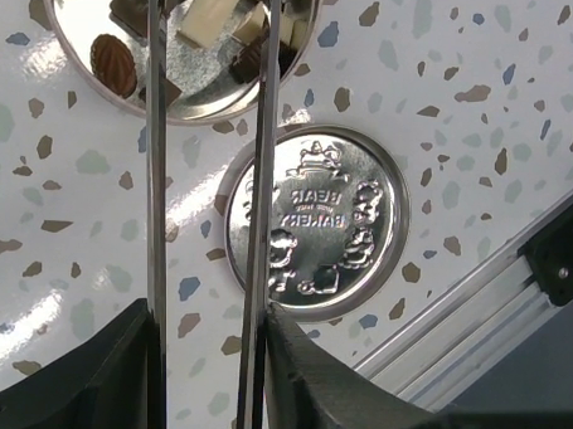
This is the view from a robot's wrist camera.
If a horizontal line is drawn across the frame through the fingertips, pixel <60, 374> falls below it.
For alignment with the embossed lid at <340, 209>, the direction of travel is right.
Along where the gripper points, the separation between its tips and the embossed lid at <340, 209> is 16.0 cm.
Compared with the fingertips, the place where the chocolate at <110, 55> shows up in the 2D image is higher.
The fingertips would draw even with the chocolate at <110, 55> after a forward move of 16.5 cm.
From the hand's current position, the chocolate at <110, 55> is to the left.
